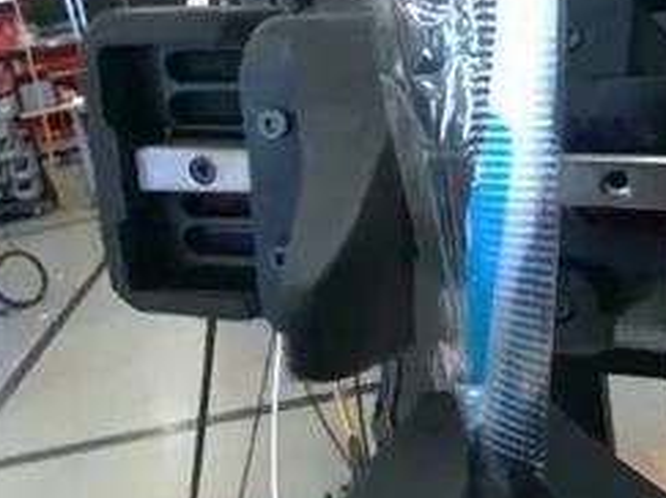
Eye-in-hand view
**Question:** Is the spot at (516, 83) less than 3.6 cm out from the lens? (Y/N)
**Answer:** N

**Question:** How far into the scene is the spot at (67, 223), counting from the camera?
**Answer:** 521.7 cm

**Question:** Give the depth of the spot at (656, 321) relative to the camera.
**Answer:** 17.5 cm

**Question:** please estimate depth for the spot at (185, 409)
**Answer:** 294.3 cm

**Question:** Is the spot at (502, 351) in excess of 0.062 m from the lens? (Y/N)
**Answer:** Y

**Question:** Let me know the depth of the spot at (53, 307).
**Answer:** 413.5 cm

